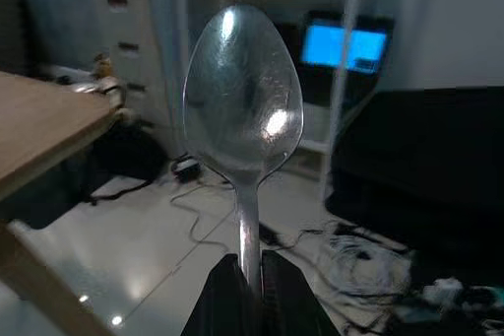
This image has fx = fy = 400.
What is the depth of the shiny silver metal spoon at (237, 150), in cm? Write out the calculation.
True span: about 3.3 cm
Endpoints: (188, 150), (293, 150)
Span in pixels = 293 - 188 = 105 px
Depth = focal length * true span / span in pixels = 400 * 3.3 / 105 = 12.6 cm
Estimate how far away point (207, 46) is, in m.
0.137
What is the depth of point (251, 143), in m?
0.125
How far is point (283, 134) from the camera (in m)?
0.125
